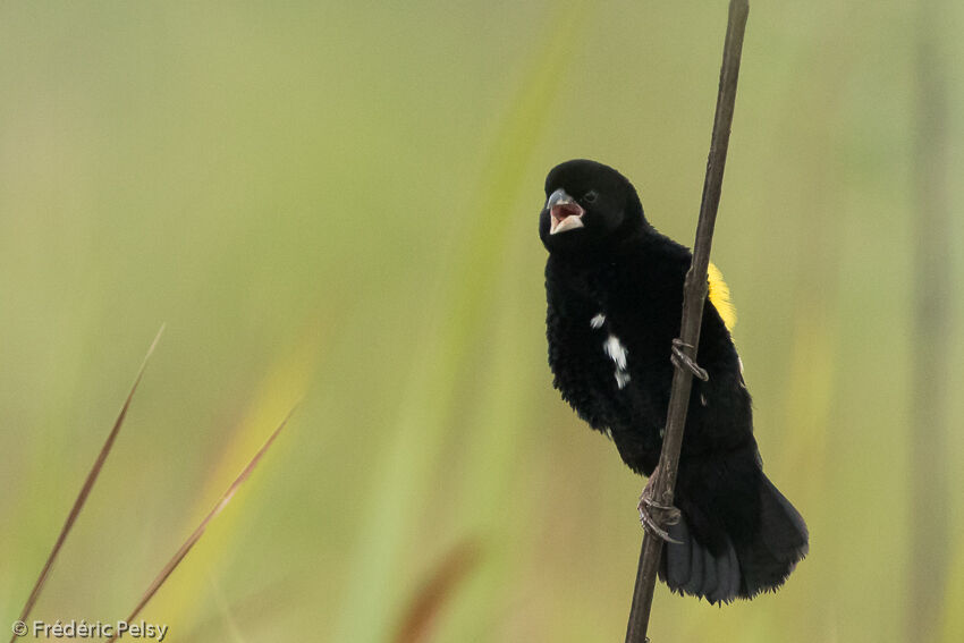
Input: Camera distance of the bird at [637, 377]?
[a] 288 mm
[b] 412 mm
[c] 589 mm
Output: [b] 412 mm
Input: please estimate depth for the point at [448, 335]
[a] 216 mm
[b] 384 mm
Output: [b] 384 mm
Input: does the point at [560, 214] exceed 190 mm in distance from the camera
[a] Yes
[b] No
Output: [a] Yes
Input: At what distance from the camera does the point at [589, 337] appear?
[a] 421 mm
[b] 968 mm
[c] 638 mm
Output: [a] 421 mm
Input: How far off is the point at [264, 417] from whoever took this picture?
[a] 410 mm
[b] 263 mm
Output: [a] 410 mm
